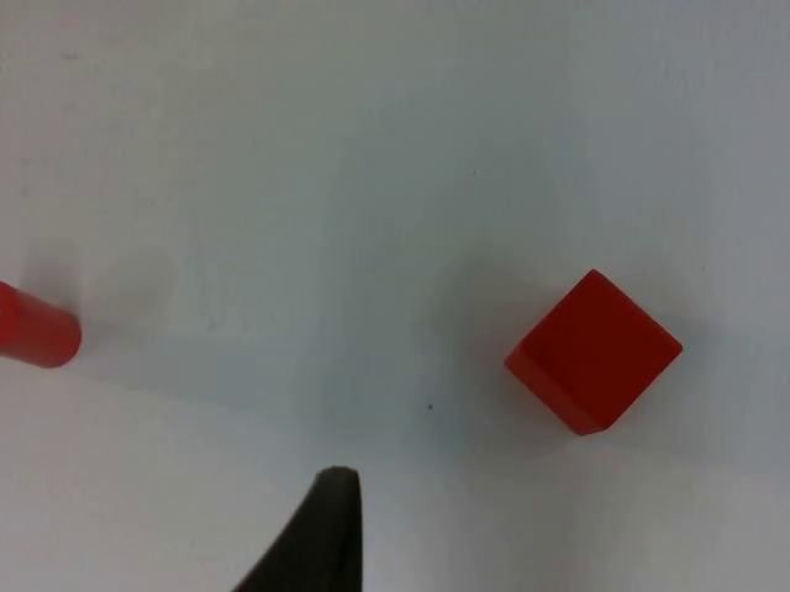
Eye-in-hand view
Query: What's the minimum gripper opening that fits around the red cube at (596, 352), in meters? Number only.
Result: 0.061
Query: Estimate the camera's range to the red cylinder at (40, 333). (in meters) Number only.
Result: 0.330
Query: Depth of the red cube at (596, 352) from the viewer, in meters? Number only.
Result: 0.311
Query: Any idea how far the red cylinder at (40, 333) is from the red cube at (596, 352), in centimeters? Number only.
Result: 23.8
